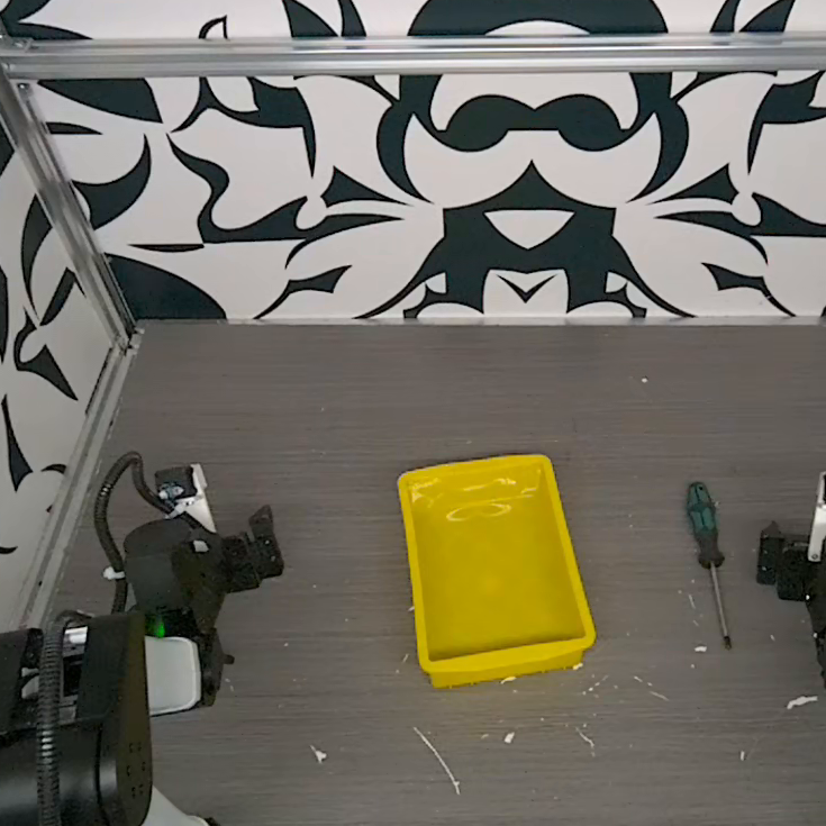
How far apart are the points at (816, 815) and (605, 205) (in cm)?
75.3
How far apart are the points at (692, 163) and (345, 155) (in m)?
0.441
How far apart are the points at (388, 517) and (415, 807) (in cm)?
29.8
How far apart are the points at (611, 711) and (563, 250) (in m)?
0.610
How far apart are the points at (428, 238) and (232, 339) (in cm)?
34.2
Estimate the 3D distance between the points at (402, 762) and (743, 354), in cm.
73.9
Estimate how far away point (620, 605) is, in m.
0.964
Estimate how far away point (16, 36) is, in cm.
95.2
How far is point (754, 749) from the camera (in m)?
0.851
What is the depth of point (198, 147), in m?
1.060
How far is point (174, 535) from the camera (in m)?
0.749
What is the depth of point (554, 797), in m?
0.825
